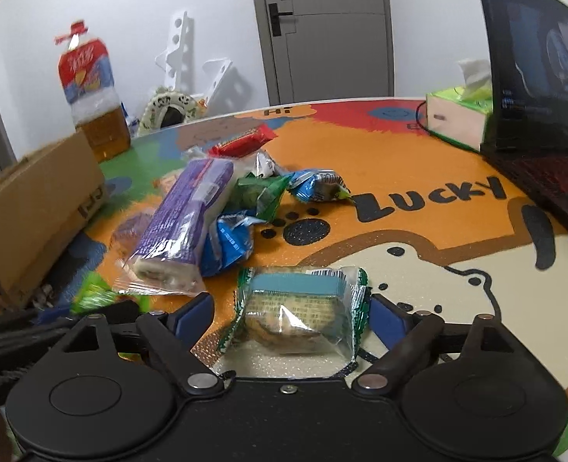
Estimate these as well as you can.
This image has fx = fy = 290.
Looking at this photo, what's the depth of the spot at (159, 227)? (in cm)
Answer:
17.5 cm
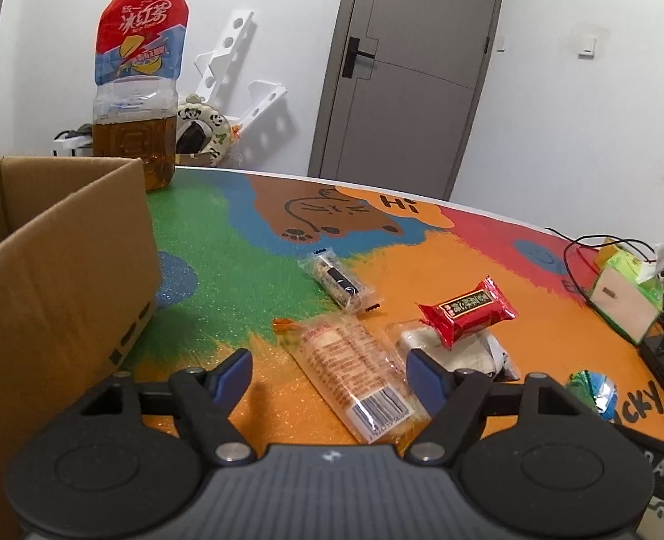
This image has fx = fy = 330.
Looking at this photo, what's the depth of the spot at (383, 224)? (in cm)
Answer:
37.3 cm
